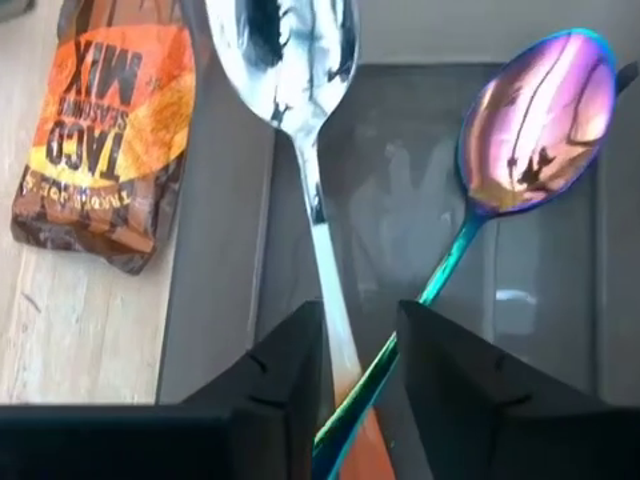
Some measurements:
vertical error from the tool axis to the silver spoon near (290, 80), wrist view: 2.2 inches up.
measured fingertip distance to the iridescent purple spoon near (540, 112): 3.5 inches.
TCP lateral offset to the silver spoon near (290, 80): 0.7 inches left.
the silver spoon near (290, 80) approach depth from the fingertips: 1.3 inches.
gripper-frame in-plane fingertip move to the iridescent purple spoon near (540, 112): 2.4 inches right and 1.8 inches up.
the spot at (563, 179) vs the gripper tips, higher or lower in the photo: Higher.
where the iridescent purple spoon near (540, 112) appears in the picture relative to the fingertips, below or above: Above.
